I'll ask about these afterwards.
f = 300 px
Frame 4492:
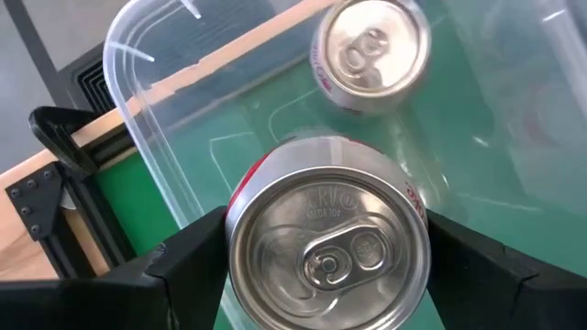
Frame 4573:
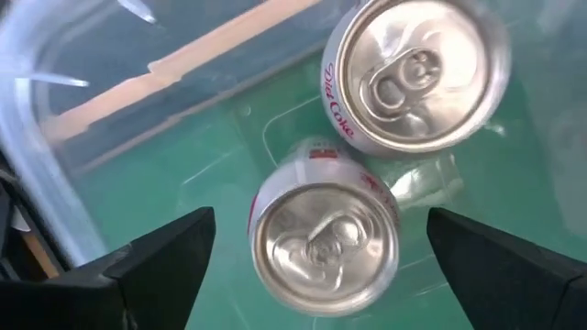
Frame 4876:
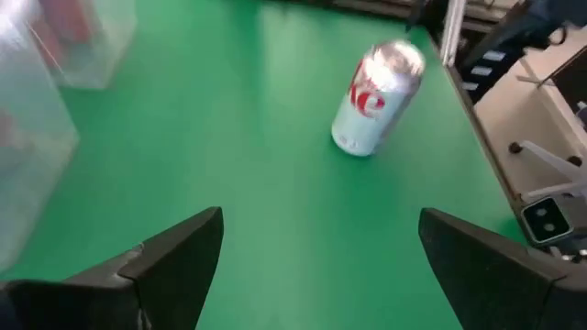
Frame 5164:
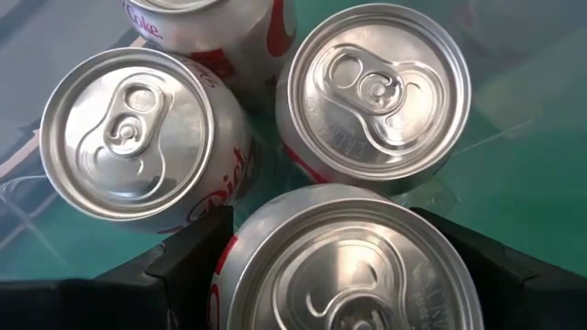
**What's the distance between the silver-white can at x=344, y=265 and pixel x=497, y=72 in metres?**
Straight line: 0.217 m.

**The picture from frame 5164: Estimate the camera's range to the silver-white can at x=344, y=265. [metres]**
Depth: 0.068 m.

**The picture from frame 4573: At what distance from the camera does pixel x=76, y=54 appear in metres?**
I'd say 0.224 m.

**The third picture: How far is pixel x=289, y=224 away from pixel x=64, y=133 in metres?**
~0.241 m

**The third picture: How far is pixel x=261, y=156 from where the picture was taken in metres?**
Roughly 0.355 m.

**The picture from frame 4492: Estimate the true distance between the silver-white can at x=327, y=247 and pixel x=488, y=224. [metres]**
That's roughly 0.264 m.

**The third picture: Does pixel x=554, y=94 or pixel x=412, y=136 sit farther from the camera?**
My answer is pixel x=554, y=94.

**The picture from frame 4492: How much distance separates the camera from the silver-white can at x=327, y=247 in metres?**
Approximately 0.079 m.

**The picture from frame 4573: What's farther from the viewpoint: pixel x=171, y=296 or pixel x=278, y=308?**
Pixel x=278, y=308 is further away.

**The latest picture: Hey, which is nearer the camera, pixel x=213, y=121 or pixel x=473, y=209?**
That would be pixel x=213, y=121.

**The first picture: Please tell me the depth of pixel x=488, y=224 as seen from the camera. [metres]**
0.276 m from the camera.

